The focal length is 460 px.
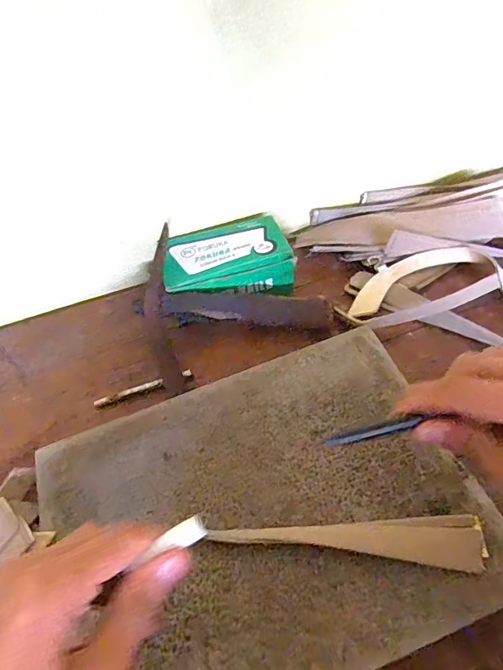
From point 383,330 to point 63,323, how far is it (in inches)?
12.28

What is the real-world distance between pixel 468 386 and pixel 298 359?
0.18 meters

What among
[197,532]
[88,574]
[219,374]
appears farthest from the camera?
[219,374]

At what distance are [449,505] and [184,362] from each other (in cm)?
23.0

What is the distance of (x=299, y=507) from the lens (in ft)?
1.04

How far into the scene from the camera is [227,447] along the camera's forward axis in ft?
1.14

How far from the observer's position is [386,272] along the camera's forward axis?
44.6cm

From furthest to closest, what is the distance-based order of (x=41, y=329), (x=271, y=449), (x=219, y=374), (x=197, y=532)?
(x=41, y=329) > (x=219, y=374) > (x=271, y=449) > (x=197, y=532)

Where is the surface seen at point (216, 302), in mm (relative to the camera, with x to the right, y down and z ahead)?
(-31, -29, 407)

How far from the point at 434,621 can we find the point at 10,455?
12.82 inches

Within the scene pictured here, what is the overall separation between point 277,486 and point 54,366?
0.772 feet

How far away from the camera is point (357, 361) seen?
1.250 ft

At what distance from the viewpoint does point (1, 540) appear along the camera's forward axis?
30.9cm

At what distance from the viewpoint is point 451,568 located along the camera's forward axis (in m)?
0.28

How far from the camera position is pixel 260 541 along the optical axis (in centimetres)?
30.3

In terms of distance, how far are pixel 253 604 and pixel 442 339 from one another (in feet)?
0.89

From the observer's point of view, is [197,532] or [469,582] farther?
[469,582]

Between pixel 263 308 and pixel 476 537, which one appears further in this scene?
pixel 263 308

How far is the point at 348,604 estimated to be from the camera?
0.28 m

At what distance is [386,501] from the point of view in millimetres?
317

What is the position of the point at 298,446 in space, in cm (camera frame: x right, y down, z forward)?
(3.6, 8.4, 34.6)

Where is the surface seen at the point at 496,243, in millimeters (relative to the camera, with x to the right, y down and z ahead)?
(253, -94, 469)

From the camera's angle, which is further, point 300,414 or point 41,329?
point 41,329
